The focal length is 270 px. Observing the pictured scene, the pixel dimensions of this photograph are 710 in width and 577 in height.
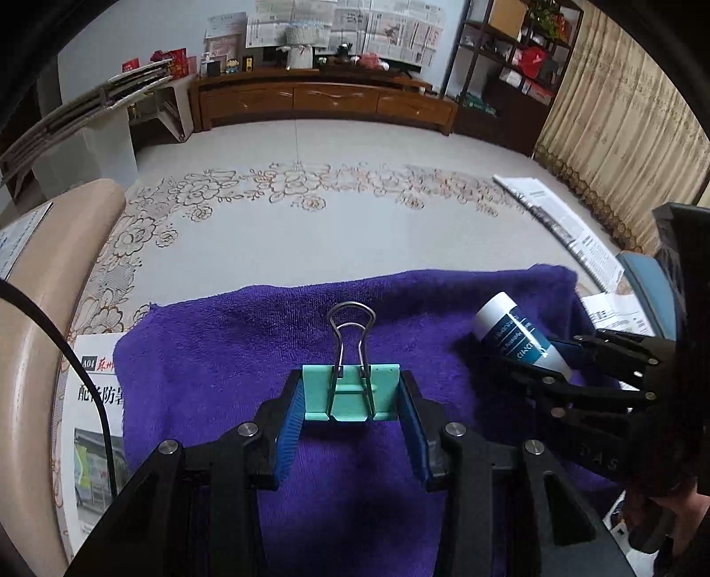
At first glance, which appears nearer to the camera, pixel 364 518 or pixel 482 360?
pixel 364 518

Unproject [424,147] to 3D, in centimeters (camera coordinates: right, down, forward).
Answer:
(46.3, -101.9, 145.8)

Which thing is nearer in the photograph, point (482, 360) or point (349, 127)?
point (482, 360)

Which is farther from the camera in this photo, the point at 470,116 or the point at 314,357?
the point at 470,116

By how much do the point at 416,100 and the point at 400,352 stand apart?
6.539 ft

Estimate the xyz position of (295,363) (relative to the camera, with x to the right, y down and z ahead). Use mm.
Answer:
(-32, 32, 154)

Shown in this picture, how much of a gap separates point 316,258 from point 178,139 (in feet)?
5.86

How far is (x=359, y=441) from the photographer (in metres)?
0.14

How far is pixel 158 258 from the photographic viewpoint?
0.20m

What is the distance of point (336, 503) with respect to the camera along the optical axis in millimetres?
115

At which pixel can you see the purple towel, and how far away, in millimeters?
(212, 368), 137 millimeters

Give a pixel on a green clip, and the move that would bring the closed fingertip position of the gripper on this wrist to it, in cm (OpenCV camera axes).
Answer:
[351,393], offset (0.1, 0.2, -1.5)

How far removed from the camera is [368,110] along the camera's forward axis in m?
1.48

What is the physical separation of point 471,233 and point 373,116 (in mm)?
1776

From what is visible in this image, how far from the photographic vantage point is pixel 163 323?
12.5 cm

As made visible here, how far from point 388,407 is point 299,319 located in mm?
71

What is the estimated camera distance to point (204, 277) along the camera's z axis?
191 millimetres

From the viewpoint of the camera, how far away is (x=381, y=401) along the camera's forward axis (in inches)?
4.47

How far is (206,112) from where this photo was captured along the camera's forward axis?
122.7cm
